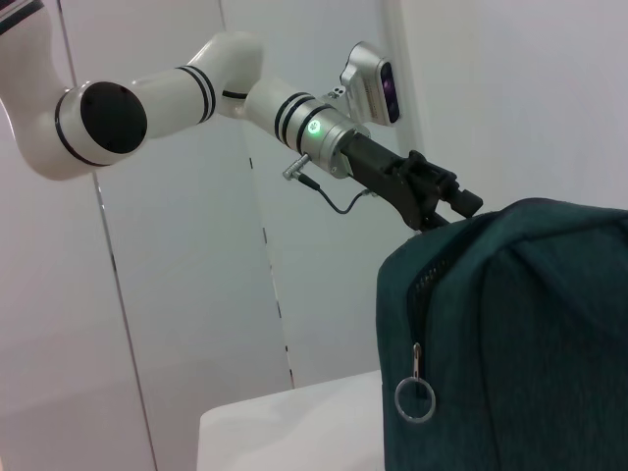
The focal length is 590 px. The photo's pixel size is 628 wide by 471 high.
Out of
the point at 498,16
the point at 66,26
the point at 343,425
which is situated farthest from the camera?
the point at 66,26

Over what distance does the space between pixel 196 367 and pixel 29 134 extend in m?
0.927

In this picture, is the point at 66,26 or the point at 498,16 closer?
the point at 498,16

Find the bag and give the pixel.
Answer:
(520, 343)

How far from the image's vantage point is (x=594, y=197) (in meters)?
0.766

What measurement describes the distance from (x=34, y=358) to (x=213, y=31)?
2.827ft

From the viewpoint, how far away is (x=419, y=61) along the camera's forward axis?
1229 millimetres

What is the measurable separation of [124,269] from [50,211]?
21.1cm

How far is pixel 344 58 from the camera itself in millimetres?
1369

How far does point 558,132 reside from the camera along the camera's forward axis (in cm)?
81.5

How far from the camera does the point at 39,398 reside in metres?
1.394

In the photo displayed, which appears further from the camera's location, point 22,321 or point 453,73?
point 22,321

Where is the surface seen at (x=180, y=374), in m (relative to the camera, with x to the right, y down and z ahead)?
(-0.332, 0.324, 1.410)

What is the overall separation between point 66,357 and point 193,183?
1.641 ft

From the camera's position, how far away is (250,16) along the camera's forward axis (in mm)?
1380

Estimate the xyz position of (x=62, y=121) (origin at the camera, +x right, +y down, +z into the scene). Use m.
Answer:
(-0.247, -0.111, 0.573)

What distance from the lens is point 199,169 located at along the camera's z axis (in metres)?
1.391

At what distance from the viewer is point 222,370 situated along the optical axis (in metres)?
1.417
